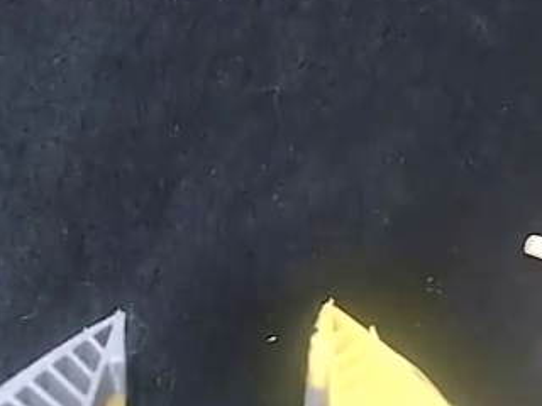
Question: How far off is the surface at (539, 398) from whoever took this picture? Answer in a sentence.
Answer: Along the camera's viewing axis, the surface at (539, 398) is 16.3 centimeters out.

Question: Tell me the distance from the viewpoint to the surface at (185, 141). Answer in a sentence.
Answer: The surface at (185, 141) lies at roughly 15.4 centimeters from the camera.

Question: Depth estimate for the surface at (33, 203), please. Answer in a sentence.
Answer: Looking through the camera, the surface at (33, 203) is about 15.0 centimeters away.

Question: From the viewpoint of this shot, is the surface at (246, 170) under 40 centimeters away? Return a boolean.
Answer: True

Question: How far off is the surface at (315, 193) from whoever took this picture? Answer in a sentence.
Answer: Along the camera's viewing axis, the surface at (315, 193) is 15.7 centimeters out.

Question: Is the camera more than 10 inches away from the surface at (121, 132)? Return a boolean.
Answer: False

